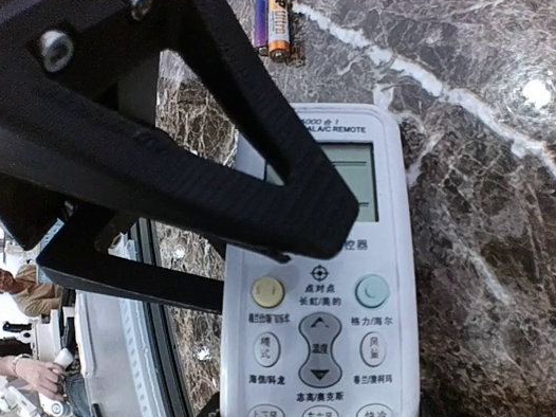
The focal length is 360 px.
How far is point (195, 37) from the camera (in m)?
0.071
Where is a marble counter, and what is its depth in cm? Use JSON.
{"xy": [540, 236], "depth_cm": 8.0}
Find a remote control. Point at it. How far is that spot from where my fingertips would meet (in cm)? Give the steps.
Where the fingertips would meet: at (320, 410), depth ≈ 9.4 cm
Remote control: at (322, 321), depth ≈ 8.3 cm
Forward = object depth - fingertip depth = 8.3 - 9.4 = -1.1 cm
Right of the fingertips ≈ 0.1 cm
Down from the fingertips ≈ -3.0 cm
Total distance = √(forward² + right² + down²) = √((-1.1)² + 0.1² + (-3.0)²) = 3.2 cm
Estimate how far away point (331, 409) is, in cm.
7.6
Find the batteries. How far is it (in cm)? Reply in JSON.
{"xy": [273, 21], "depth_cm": 15.7}
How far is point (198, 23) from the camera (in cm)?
6.8
